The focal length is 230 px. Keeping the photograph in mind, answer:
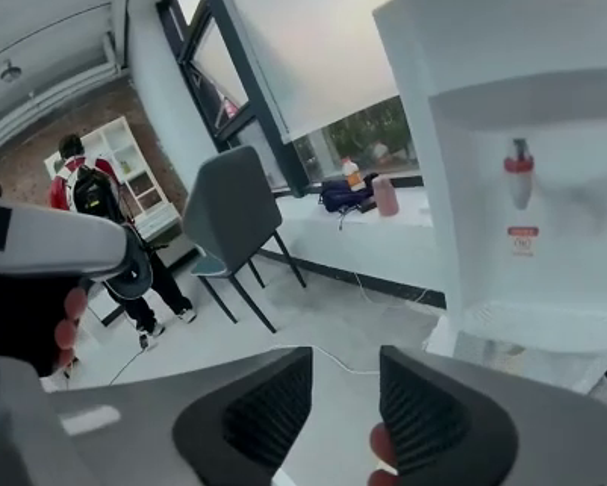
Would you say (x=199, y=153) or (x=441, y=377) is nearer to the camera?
(x=441, y=377)

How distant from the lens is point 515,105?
4.58 inches

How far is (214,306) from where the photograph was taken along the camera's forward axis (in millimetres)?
1601

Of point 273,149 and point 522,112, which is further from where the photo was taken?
point 273,149

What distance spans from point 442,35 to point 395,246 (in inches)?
27.56

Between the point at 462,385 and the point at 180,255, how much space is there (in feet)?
10.36

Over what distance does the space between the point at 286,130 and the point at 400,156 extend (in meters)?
0.73

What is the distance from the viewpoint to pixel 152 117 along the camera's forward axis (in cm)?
216.5

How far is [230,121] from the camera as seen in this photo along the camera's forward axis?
1.62m

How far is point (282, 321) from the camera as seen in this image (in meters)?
1.15

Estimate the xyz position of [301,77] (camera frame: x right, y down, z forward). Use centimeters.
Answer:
(-3.3, -83.5, 101.2)

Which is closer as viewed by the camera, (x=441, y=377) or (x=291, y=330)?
(x=441, y=377)

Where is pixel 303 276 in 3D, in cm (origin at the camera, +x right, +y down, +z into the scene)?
(-0.2, 20.6, 141.2)

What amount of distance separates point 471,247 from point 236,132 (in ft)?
6.38

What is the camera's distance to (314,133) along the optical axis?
1220 millimetres

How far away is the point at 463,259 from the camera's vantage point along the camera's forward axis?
23.4 centimetres

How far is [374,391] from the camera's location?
63.9 cm
